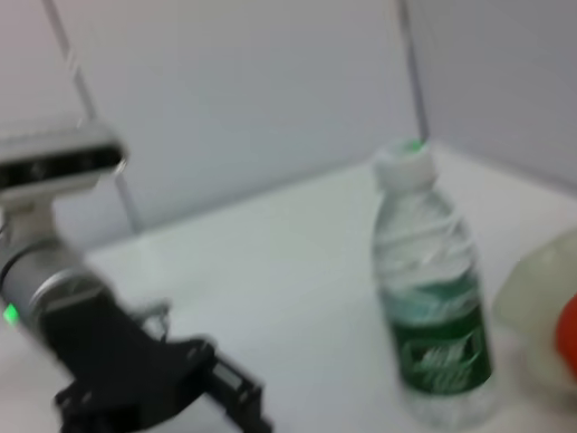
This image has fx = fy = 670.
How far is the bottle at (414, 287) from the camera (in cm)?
37.1
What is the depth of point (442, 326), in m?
0.38
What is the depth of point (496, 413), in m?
0.42
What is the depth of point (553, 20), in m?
0.61
